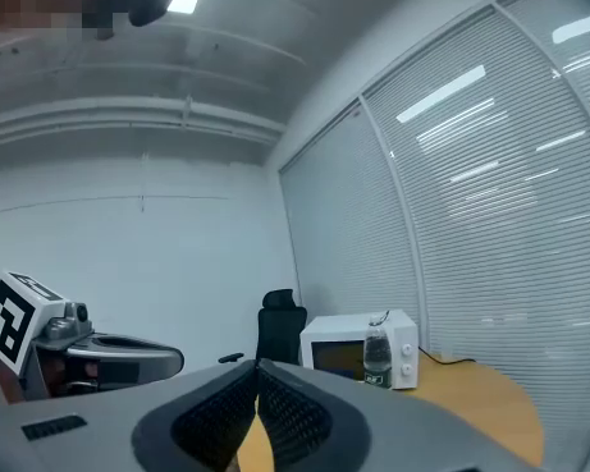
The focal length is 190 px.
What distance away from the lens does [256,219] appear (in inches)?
78.38

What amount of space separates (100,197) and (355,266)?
84.09 inches

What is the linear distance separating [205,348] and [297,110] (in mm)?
2398

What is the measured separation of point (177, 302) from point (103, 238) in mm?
826

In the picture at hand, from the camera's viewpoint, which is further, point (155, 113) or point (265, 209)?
point (265, 209)

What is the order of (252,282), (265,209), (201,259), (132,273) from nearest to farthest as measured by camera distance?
(132,273), (201,259), (252,282), (265,209)

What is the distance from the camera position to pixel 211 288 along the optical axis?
1518 millimetres

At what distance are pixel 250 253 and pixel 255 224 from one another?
324 millimetres

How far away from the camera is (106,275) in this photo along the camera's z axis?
1049mm

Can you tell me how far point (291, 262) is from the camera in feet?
6.174

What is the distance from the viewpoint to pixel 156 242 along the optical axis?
136.7cm

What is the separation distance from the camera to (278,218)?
2075 mm

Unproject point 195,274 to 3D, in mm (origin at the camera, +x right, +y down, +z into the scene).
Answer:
(-843, 314, 1475)

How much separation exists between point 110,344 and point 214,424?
0.549 ft

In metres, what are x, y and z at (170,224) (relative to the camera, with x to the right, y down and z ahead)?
(-1.070, -0.128, 1.483)

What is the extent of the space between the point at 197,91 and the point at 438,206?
7.478 feet

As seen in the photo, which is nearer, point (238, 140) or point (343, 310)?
point (343, 310)

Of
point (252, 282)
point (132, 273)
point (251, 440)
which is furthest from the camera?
point (252, 282)

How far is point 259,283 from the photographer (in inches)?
70.14

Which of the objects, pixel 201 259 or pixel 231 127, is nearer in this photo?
pixel 201 259

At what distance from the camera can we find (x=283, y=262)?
1.963 metres

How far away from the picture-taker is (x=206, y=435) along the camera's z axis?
0.045 meters

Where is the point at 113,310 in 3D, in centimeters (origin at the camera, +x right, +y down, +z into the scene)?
(-136.0, 52.5, 100.0)
